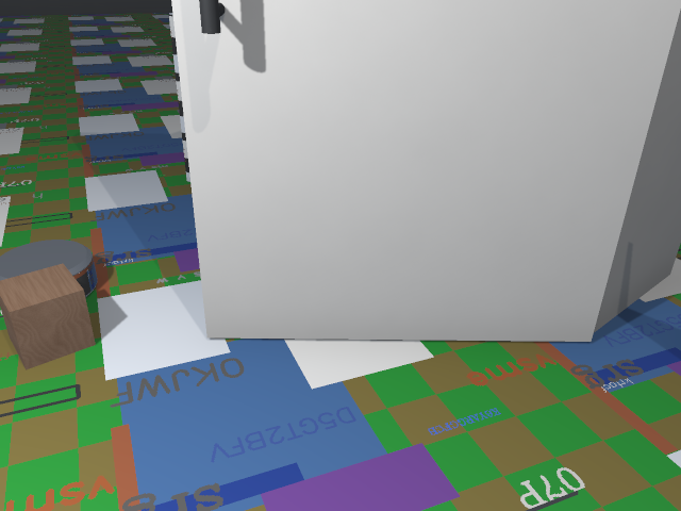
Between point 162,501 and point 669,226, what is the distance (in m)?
0.485

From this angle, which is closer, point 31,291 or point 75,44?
point 31,291

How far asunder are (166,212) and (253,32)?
385 millimetres

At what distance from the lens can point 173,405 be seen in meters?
0.420

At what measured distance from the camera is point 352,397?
430mm

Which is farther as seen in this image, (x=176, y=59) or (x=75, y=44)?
(x=75, y=44)

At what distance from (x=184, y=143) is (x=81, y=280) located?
12.08 inches

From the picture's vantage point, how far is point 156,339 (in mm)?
488

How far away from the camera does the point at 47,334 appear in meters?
0.450

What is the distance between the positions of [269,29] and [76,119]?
827 millimetres

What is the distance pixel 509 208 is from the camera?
1.425 feet

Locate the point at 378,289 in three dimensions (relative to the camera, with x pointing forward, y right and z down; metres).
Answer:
(0.466, 0.030, 0.027)

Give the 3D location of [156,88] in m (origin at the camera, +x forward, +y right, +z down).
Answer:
(1.303, -0.407, -0.369)

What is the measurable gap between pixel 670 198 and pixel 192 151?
0.407 m

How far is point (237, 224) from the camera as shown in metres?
0.438

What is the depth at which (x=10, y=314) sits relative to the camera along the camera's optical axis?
16.79 inches

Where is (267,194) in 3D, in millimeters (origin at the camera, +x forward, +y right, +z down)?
(427, -53, -44)

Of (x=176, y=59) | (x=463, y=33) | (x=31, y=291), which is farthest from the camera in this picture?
(x=176, y=59)

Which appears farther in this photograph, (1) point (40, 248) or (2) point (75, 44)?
(2) point (75, 44)

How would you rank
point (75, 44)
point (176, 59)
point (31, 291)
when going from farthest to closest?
point (75, 44), point (176, 59), point (31, 291)

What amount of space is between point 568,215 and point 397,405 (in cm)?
18.9

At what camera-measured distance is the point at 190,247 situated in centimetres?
63.5

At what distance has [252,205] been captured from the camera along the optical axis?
16.98 inches
